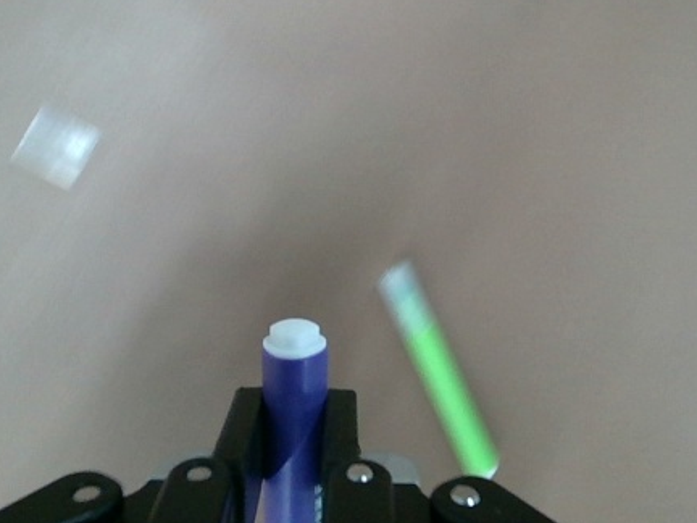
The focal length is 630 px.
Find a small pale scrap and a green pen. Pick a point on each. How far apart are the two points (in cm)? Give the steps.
Small pale scrap: pixel (57, 144), depth ~ 29.2 cm
Green pen: pixel (400, 289), depth ~ 33.6 cm
Gap across the image ~ 18.2 cm
Depth gap = 33.6 - 29.2 = 4.4 cm
Straight-line distance = sqrt(gap across the image**2 + depth gap**2) = sqrt(18.2**2 + 4.4**2) = 18.7 cm
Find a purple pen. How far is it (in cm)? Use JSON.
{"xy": [292, 346], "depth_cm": 14.9}
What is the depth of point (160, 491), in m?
0.113
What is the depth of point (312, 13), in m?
0.317
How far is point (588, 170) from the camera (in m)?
0.361
